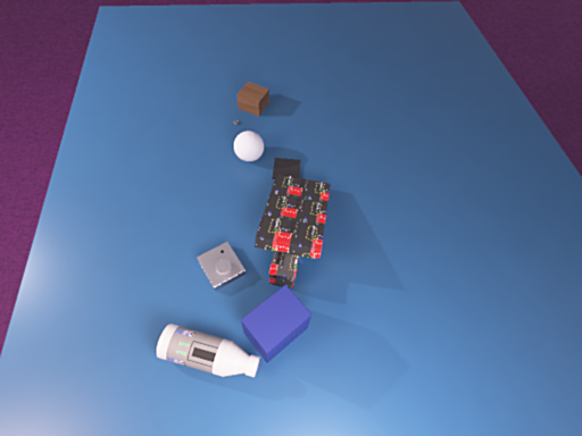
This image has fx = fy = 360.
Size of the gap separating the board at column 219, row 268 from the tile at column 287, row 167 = 184 mm
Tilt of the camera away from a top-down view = 32 degrees
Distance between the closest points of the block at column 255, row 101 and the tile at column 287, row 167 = 142 mm
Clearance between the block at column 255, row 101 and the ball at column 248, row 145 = 99 mm
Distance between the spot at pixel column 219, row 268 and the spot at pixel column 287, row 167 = 284 mm
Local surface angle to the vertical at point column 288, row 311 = 90 degrees
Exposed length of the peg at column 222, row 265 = 10 mm
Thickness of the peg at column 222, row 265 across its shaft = 28 mm
